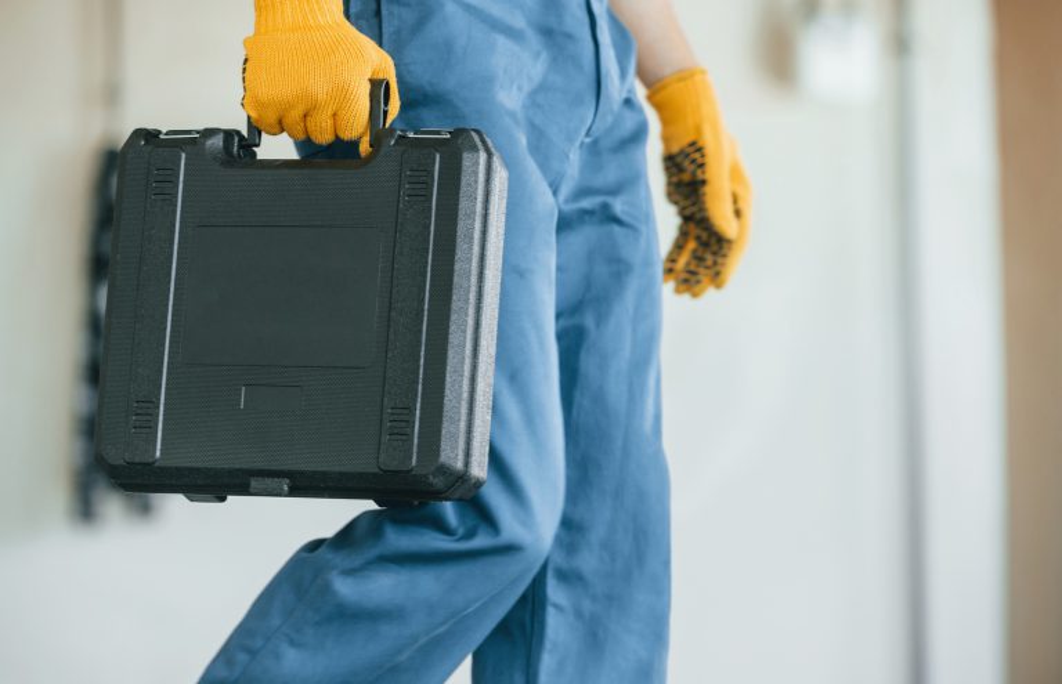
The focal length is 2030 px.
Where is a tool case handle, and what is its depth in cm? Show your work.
Pixel: (374, 112)
Edges: (242, 145), (390, 101)
Apparent size = sqrt((390 - 242)^2 + (145 - 101)^2) = 154 px
Actual size ≈ 10.8 cm
Depth = focal length * actual size / apparent size = 2030 * 10.8 / 154 = 142.4 cm
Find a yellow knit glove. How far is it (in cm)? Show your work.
Pixel: (701, 184)
Edges: (687, 71), (712, 286)
Apparent size = sqrt((712 - 687)^2 + (286 - 71)^2) = 216 px
Actual size ≈ 20.5 cm
Depth = focal length * actual size / apparent size = 2030 * 20.5 / 216 = 192.7 cm
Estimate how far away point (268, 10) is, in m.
1.470
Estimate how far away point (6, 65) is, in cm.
220.7
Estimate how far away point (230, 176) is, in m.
1.417
